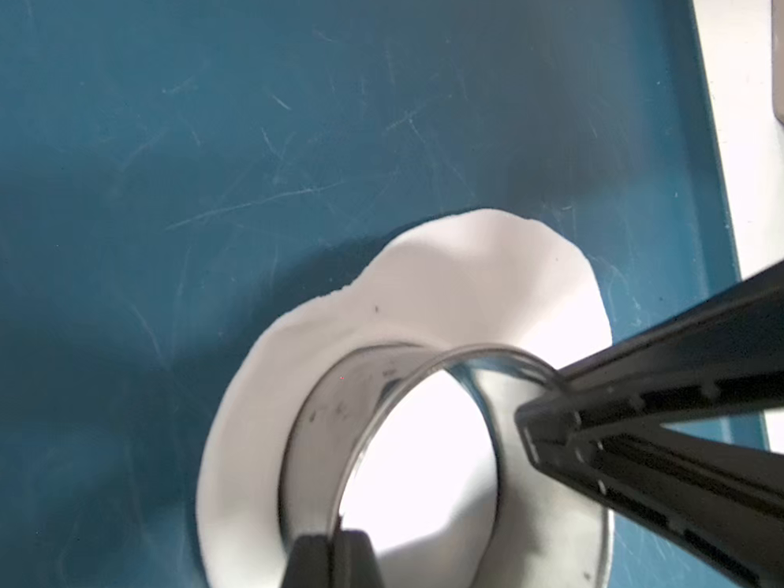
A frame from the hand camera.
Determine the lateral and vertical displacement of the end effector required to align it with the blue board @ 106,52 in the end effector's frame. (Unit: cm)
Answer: It's 5.0 cm left and 7.3 cm up.
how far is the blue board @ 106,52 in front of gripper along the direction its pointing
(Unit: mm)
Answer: Estimated 57 mm.
